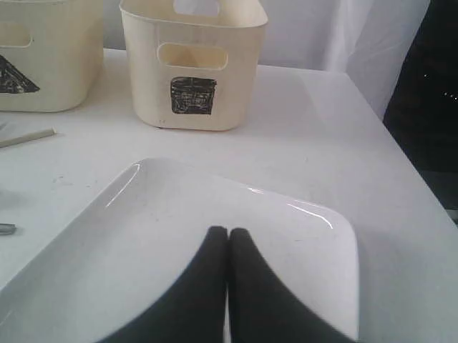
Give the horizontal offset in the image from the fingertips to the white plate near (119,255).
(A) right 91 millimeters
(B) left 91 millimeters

B

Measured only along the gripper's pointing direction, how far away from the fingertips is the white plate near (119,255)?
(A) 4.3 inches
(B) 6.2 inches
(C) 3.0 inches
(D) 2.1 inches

B

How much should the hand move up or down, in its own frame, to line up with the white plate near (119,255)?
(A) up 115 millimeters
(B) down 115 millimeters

B

